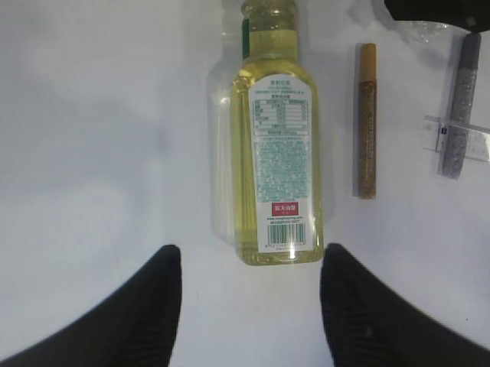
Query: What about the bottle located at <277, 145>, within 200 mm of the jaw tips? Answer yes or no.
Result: Yes.
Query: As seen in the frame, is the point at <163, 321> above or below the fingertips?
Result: Below.
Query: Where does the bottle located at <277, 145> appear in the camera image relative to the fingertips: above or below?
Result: Above.
